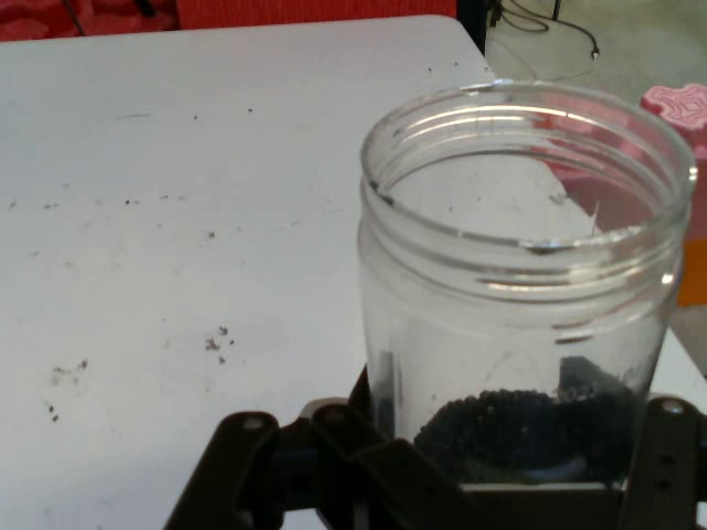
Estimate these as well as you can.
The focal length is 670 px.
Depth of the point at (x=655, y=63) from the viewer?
I'd say 1787 millimeters.
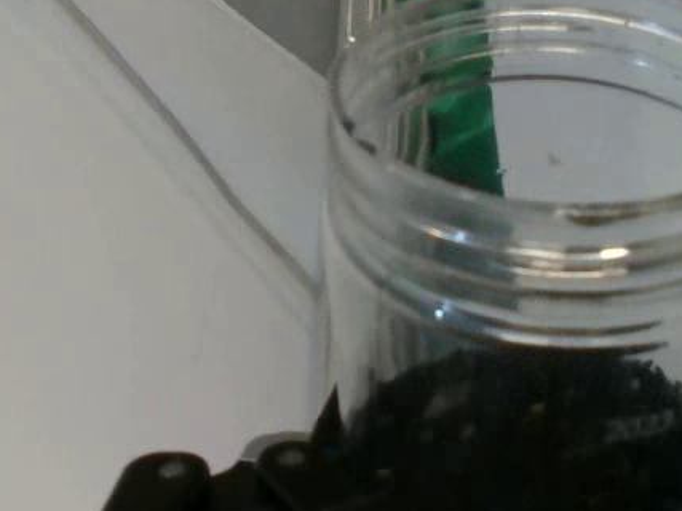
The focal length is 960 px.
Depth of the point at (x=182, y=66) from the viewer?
I'd say 790 millimeters.
